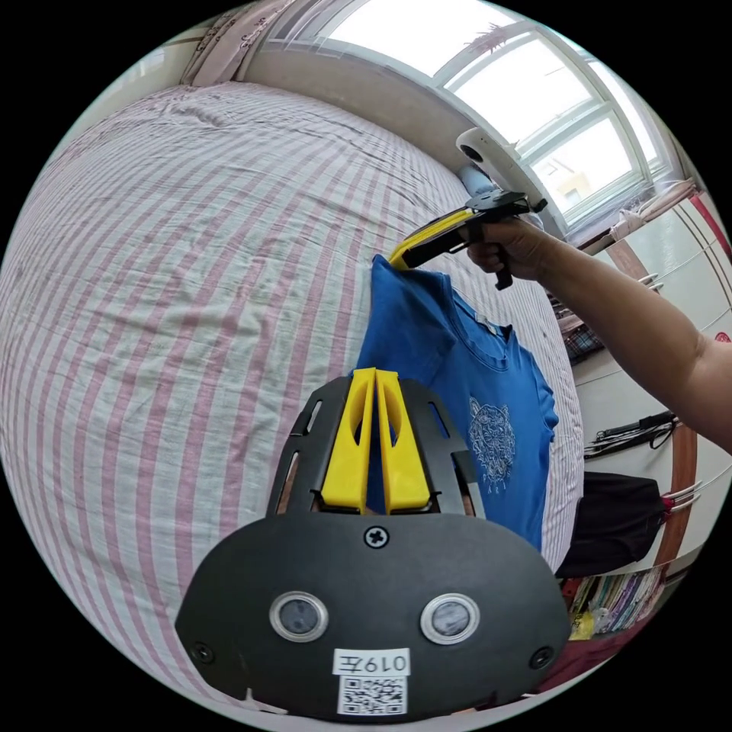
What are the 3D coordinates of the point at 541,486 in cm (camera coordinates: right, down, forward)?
(40.4, 27.2, 35.9)

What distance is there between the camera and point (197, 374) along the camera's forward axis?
6.12 inches

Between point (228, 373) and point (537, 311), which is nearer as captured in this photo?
point (228, 373)

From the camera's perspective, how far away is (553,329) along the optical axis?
872 mm

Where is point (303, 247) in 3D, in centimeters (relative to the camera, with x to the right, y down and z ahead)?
(-8.8, -16.5, 25.3)

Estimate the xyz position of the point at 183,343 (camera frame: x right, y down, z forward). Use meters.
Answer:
(-0.172, -0.025, 0.152)

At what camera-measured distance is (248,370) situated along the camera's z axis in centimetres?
18.1

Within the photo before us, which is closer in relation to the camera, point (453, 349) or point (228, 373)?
point (228, 373)

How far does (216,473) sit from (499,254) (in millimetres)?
403

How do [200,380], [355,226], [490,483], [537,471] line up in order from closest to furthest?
[200,380]
[490,483]
[355,226]
[537,471]

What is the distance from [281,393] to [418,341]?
0.611 feet

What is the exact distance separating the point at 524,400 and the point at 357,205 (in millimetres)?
545

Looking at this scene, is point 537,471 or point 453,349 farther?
point 537,471

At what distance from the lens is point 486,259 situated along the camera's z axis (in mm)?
242

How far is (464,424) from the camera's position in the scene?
280 mm

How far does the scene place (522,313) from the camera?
61.9 centimetres

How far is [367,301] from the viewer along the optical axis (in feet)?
0.89

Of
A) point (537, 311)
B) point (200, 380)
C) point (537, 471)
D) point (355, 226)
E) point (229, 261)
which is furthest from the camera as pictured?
point (537, 311)

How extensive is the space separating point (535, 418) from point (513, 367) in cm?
14.6

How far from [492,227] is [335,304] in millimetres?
218

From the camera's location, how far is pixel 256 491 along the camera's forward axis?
0.15 metres

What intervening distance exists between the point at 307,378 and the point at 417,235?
237 millimetres

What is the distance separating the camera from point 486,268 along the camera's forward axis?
0.25 metres
